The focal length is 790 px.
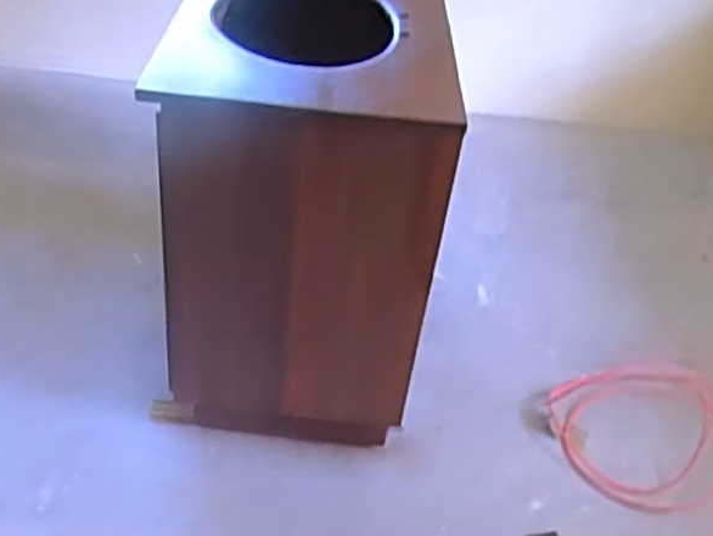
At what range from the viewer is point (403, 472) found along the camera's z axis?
6.334 ft

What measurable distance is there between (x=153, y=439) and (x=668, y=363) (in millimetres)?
1314

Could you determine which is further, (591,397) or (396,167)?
(591,397)

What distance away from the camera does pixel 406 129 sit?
1439 millimetres

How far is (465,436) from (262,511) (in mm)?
589

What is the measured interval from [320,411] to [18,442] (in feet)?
2.651

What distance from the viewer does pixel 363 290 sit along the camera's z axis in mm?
1642

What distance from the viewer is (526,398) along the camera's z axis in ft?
7.304

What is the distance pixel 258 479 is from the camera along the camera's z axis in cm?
180.5

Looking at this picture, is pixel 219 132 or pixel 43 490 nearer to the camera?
pixel 219 132

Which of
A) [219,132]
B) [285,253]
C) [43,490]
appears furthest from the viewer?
[43,490]

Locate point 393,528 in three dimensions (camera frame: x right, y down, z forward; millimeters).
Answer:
(82, 584, 1799)

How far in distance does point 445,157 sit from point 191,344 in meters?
0.720

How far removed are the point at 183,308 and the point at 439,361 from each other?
33.26 inches

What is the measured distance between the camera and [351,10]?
1.878 m

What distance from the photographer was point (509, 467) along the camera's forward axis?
6.596 ft

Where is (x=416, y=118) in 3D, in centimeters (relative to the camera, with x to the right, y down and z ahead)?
(10.5, -26.4, 141.0)

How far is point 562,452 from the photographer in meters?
2.099

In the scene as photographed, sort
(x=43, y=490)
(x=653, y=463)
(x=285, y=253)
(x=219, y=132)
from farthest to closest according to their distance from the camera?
1. (x=653, y=463)
2. (x=43, y=490)
3. (x=285, y=253)
4. (x=219, y=132)

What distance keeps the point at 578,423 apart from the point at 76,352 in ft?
4.591

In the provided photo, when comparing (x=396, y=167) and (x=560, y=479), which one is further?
(x=560, y=479)

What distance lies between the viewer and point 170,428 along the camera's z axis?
1963 millimetres

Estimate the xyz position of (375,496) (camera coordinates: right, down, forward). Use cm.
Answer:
(4.2, 52.8, 184.9)
